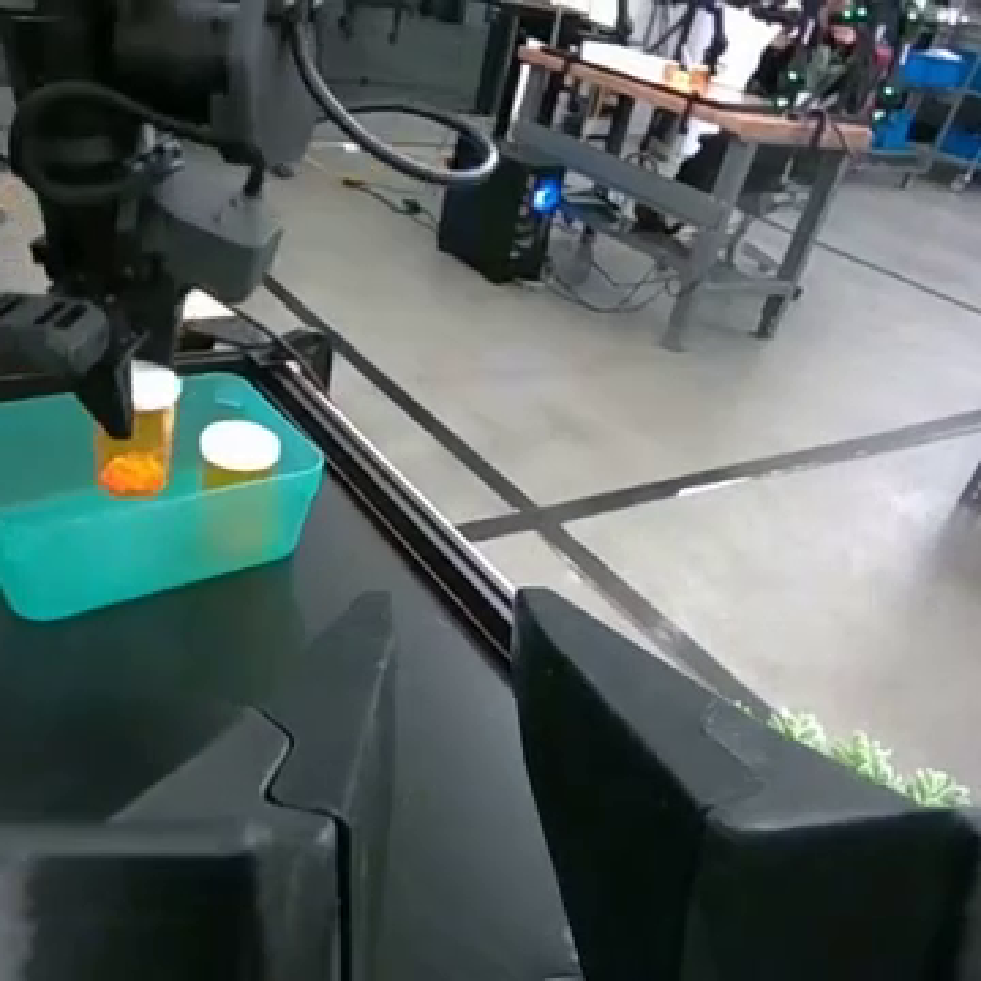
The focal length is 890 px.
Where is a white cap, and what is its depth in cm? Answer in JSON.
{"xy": [238, 445], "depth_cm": 51.2}
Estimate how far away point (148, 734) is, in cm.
41.0
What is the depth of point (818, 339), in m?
3.547
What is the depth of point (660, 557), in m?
2.074
